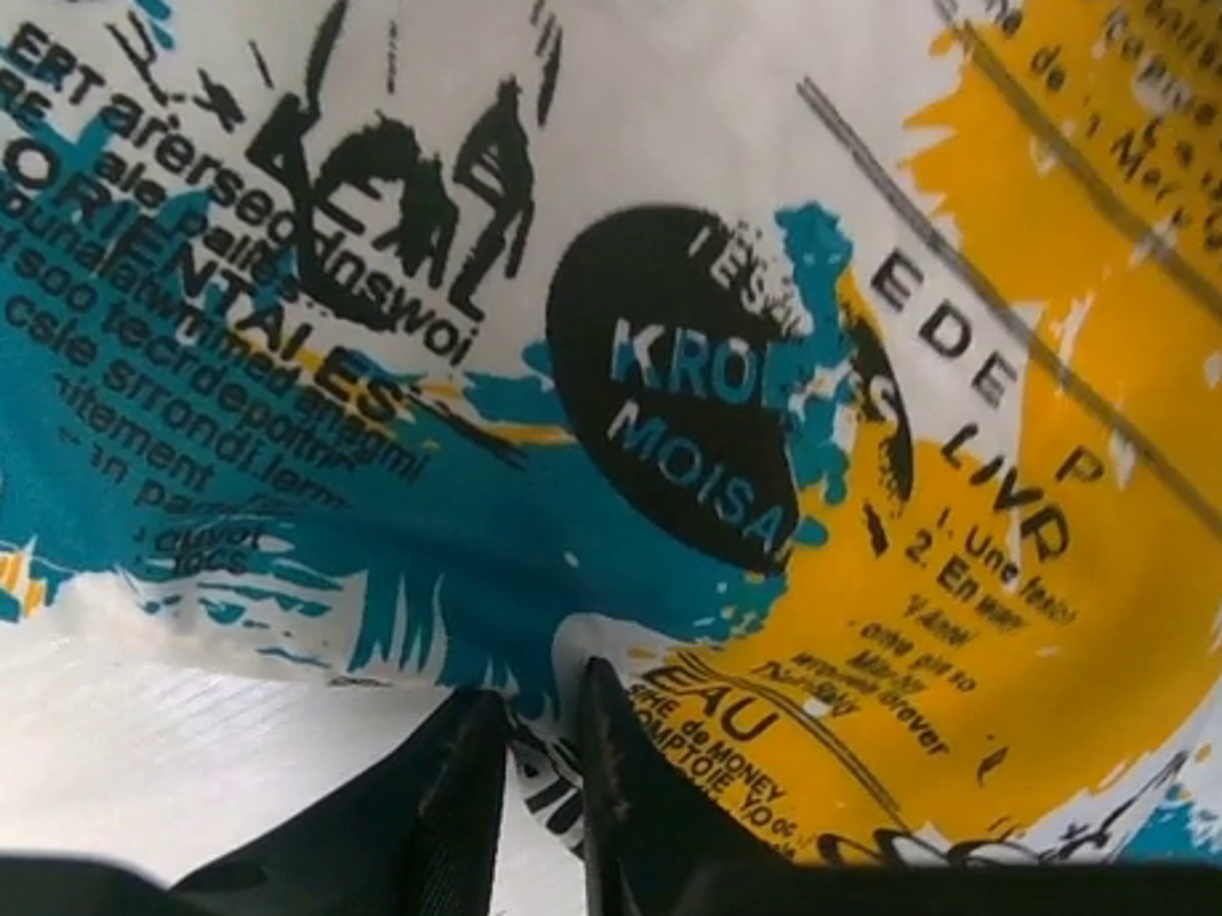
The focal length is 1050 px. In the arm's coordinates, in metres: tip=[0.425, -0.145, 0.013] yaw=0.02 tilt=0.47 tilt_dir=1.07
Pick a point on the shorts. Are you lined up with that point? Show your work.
Shorts: at (608, 312)
Spot straight below the gripper: (537, 677)
Offset right in the image ~ 0.009 m
Offset up in the image ~ 0.052 m
Image right, in the arm's axes = (cos(yaw), sin(yaw)) = (cos(0.02), sin(0.02)) = (1.000, 0.020)
Image up, in the arm's axes = (-sin(yaw), cos(yaw)) = (-0.020, 1.000)
Move = offset right * image right + offset up * image up = 0.009 * (1.000, 0.020) + 0.052 * (-0.020, 1.000) = (0.008, 0.052) m
New position = tip + move = (0.425, -0.145) + (0.008, 0.052) = (0.433, -0.093) m
Distance to move = sqrt(0.008**2 + 0.052**2) = 0.053 m
Lined up (within 0.02 m)? 0.053 >= 0.02, so no
